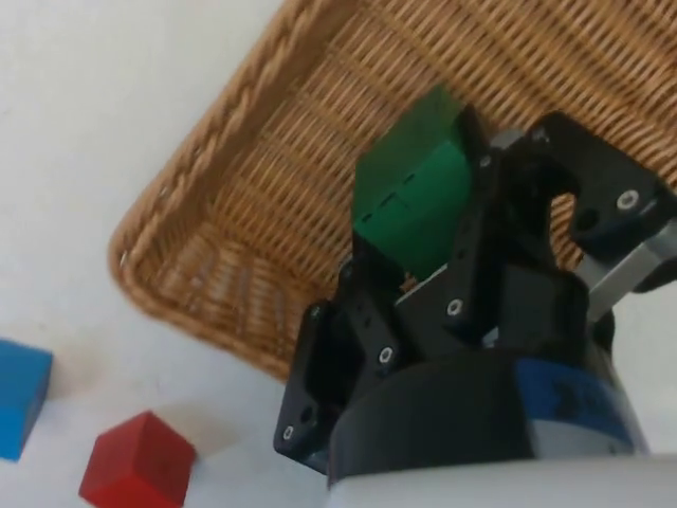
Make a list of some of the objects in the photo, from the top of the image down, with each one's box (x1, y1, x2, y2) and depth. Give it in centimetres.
1. wicker basket: [110, 0, 677, 379], 34.2 cm
2. blue cube: [0, 340, 53, 461], 39.5 cm
3. red cube: [79, 412, 196, 508], 41.7 cm

